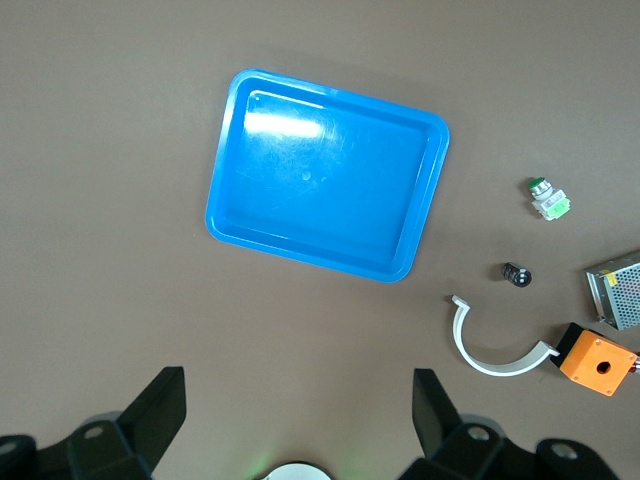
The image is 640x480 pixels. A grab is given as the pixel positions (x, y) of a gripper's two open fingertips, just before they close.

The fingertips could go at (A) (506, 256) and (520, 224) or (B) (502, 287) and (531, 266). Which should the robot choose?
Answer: B

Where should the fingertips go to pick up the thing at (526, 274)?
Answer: [[501, 286], [526, 258]]

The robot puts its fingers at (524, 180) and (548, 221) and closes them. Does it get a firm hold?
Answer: Yes

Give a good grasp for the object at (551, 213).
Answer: [[526, 208], [559, 184]]

